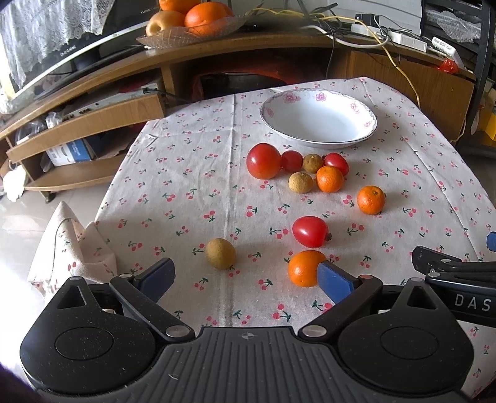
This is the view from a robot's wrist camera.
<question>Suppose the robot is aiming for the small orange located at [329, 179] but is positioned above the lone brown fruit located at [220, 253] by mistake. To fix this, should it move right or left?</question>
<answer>right</answer>
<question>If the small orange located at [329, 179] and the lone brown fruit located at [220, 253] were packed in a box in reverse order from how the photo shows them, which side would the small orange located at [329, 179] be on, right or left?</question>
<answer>left</answer>
